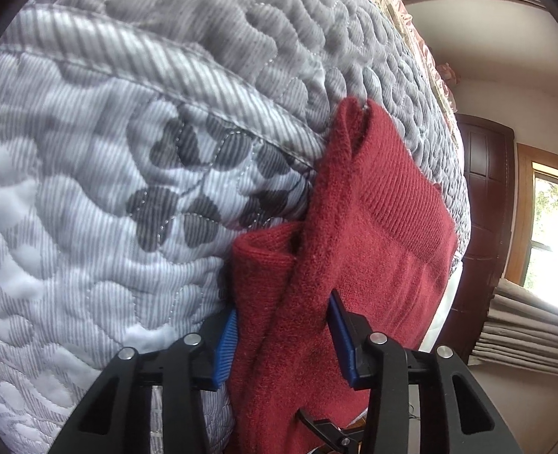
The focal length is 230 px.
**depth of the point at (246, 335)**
3.7 inches

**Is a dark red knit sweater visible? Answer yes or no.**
yes

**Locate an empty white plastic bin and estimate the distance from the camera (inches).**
I can't answer that: there isn't an empty white plastic bin in the photo.

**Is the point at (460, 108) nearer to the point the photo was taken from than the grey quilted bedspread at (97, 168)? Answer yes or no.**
no

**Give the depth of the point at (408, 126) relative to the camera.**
6.1 inches

